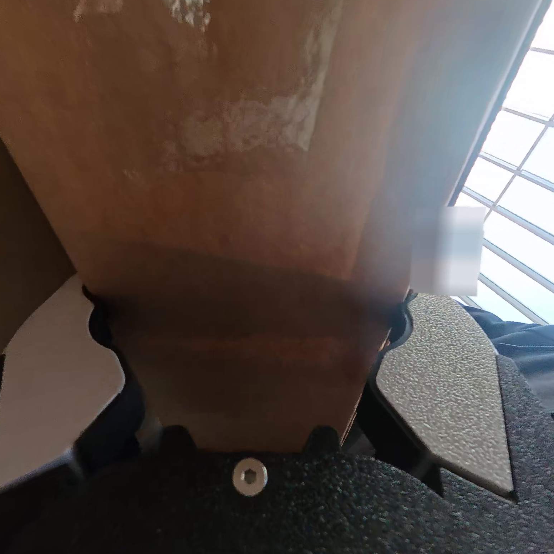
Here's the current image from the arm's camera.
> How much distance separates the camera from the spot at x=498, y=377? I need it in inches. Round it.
3 in
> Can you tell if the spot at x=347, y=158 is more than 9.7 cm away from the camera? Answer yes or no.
no
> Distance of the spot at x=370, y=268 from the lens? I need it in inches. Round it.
3 in
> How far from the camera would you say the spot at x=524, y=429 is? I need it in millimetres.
65 mm
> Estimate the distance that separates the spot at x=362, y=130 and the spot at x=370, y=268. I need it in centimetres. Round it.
4 cm
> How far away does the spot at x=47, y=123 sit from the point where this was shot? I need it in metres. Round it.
0.06 m
